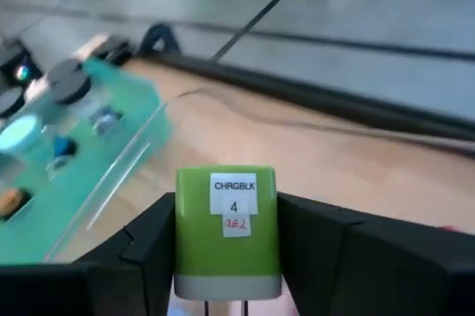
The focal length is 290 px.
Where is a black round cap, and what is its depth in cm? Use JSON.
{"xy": [69, 91], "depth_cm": 28.4}
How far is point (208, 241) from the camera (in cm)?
8.3
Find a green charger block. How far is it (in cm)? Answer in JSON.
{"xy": [227, 236], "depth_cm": 8.3}
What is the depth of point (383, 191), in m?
0.22
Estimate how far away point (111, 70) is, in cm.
36.6
